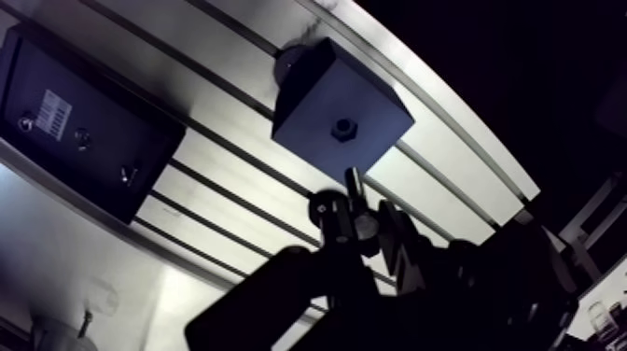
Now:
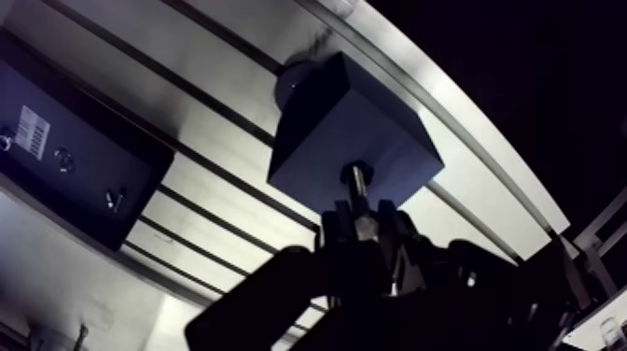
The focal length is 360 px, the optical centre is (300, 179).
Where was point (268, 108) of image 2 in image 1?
[268, 86]
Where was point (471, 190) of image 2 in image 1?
[445, 157]
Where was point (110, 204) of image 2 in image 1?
[124, 179]
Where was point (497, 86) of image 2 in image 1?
[477, 84]
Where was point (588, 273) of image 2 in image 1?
[575, 265]
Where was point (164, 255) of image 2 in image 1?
[172, 229]
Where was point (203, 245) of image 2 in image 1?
[208, 217]
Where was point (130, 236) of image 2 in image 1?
[140, 211]
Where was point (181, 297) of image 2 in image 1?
[186, 271]
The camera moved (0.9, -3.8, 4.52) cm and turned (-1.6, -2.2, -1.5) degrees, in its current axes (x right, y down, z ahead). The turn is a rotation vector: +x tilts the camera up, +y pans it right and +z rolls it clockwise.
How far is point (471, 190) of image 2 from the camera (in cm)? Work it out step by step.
Same point in image 1: (445, 157)
Lens distortion: too large to triangulate
Estimated depth ≈ 29.0 cm
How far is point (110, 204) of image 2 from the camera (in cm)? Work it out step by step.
Same point in image 1: (124, 179)
Lens distortion: too large to triangulate
Estimated depth ≈ 29.9 cm
